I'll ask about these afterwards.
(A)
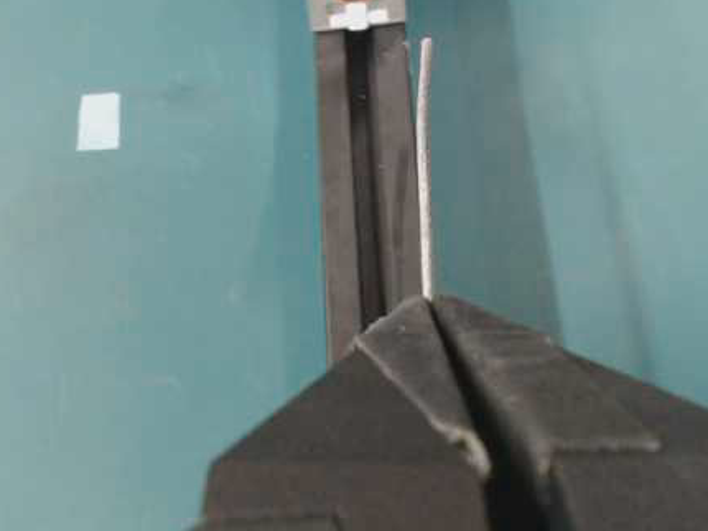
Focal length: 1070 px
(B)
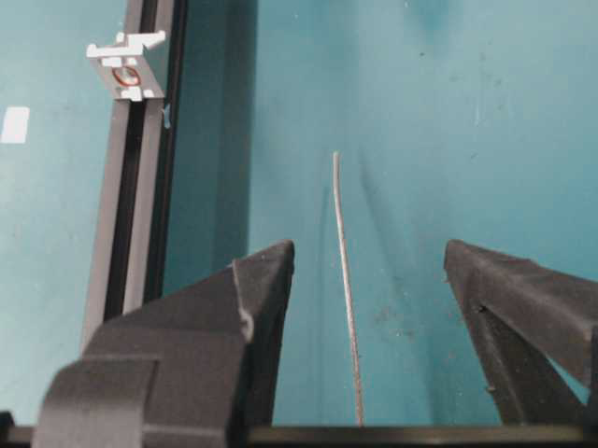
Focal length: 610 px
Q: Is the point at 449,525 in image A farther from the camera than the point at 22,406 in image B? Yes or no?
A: no
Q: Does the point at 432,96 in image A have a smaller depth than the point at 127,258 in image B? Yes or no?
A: no
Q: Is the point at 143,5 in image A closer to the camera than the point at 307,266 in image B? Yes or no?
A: no
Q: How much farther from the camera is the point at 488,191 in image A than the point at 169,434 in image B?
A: 18.5 cm
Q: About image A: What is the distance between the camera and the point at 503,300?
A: 23.7 cm
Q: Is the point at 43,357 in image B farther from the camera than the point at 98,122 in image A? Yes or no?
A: no
